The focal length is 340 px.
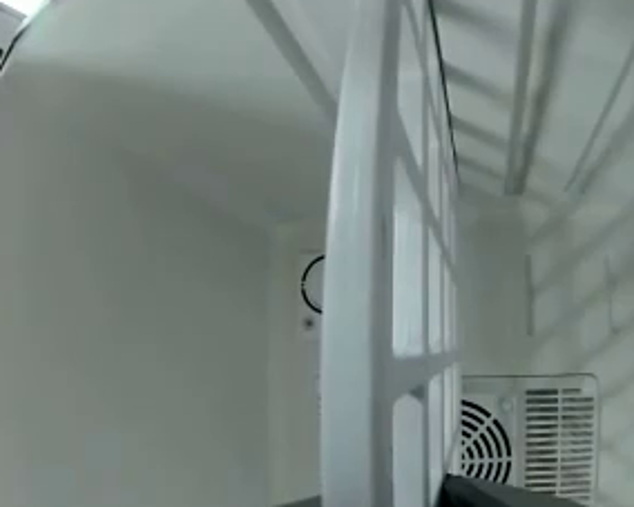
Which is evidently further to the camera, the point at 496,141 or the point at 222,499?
the point at 222,499

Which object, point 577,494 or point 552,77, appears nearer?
point 552,77

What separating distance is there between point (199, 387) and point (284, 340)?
0.243 feet

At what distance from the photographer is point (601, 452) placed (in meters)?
0.142

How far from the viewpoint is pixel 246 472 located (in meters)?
0.214

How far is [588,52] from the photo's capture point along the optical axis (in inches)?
3.43

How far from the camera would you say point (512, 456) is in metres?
0.165

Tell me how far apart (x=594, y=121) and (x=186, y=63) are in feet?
0.560

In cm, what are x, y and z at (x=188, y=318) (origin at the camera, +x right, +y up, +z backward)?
(-7.7, -3.6, -20.6)

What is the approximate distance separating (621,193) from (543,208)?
0.053 m

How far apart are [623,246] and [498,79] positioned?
0.517 ft

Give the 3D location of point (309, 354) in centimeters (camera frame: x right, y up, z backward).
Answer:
(-0.8, -7.2, -24.5)

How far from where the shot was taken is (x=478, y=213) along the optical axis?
210 millimetres

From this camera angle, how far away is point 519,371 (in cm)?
17.9

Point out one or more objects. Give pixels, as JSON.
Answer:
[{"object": "shelf", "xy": [387, 313]}]

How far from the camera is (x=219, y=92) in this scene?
14.8 centimetres

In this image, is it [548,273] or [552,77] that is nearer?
[552,77]

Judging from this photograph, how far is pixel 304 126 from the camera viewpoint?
0.537 ft
